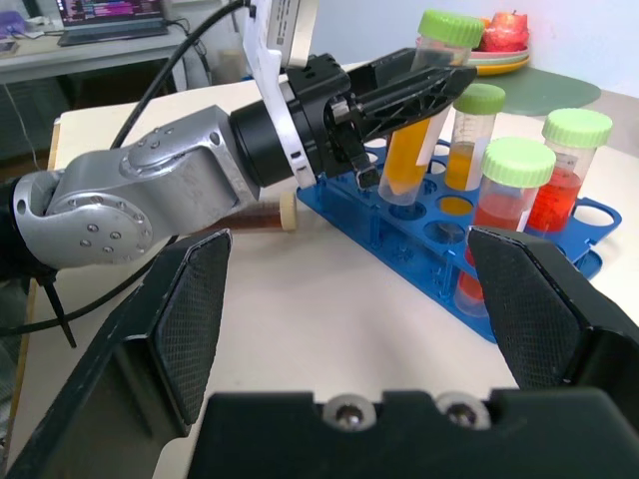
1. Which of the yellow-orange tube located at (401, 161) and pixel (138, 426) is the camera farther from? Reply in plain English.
Farther: the yellow-orange tube located at (401, 161)
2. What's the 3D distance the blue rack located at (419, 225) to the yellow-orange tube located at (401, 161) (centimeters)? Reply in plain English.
It's about 4 cm.
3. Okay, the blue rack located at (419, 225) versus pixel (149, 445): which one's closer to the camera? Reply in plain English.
Going with pixel (149, 445).
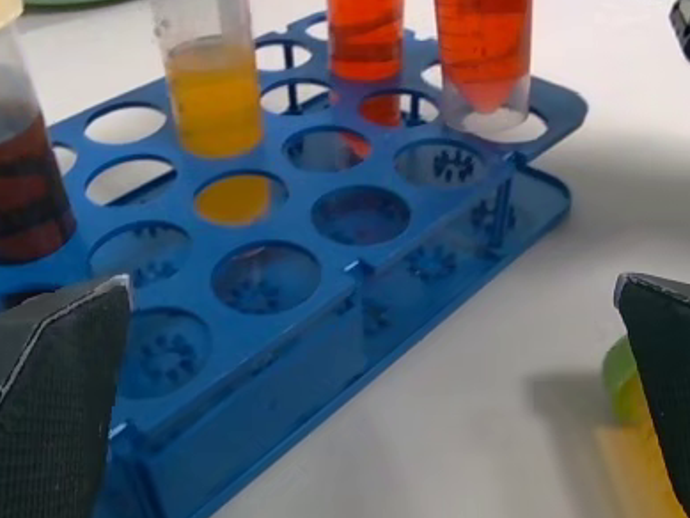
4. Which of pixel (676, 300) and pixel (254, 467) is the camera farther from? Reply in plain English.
Farther: pixel (254, 467)
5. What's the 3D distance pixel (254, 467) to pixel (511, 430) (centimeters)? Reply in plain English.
It's about 7 cm.
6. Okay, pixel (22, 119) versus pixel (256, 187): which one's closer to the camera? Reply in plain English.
Going with pixel (22, 119).
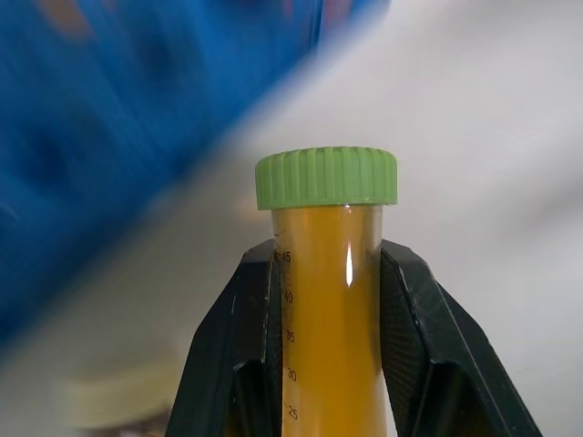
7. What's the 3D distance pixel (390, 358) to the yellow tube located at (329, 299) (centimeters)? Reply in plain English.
It's about 2 cm.
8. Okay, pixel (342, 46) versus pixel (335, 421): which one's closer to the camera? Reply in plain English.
Going with pixel (335, 421).
